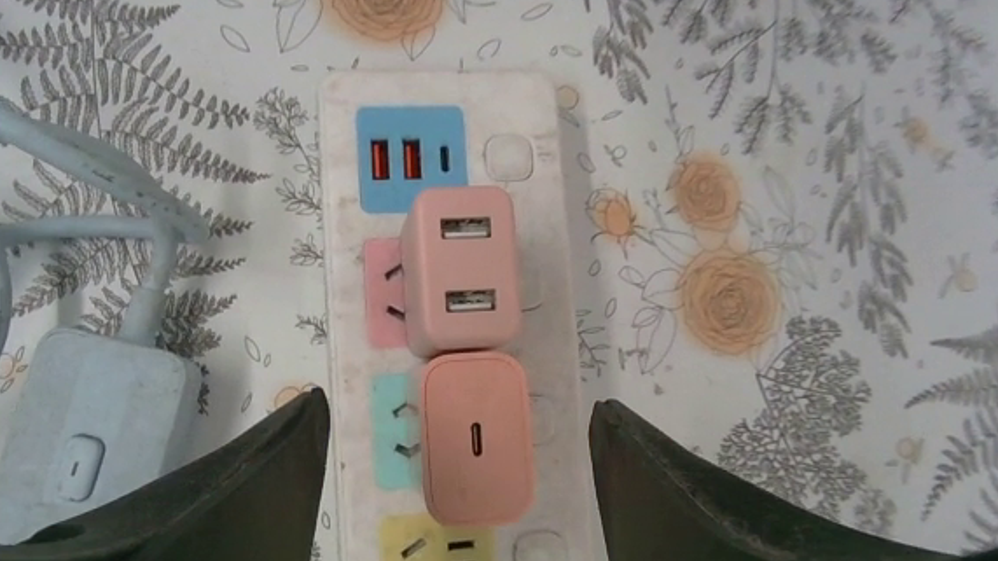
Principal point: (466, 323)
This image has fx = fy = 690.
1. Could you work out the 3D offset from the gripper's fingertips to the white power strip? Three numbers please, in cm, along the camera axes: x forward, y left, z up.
(7.0, -2.7, 4.0)
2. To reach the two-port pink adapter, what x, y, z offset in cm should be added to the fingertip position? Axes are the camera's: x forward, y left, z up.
(1.9, -0.1, 3.1)
